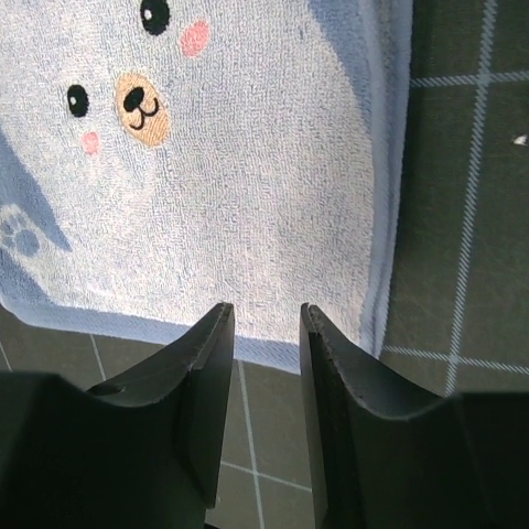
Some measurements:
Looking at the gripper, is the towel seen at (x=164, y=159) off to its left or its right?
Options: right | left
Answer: left
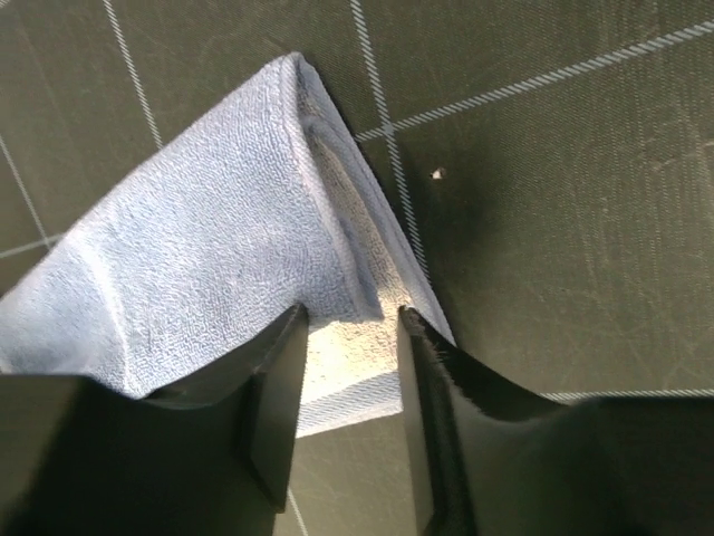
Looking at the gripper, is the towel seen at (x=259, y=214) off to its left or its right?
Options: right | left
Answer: left
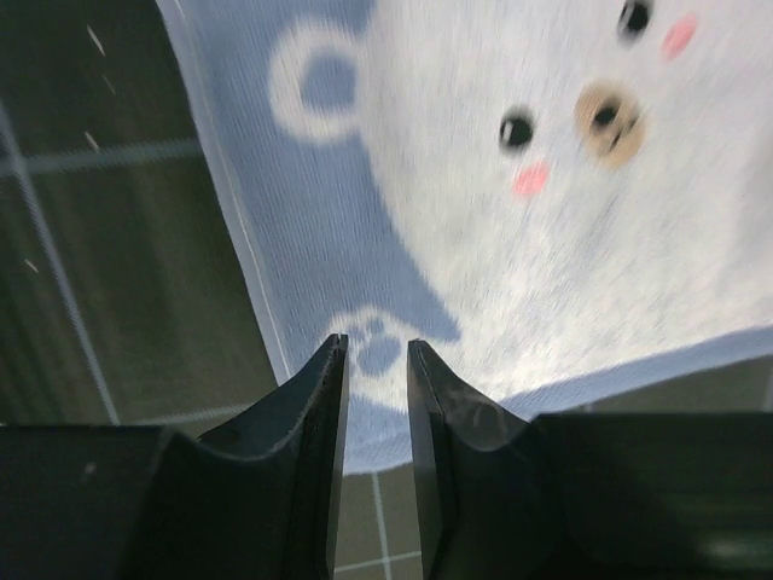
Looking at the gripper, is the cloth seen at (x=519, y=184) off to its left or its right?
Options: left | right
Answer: right
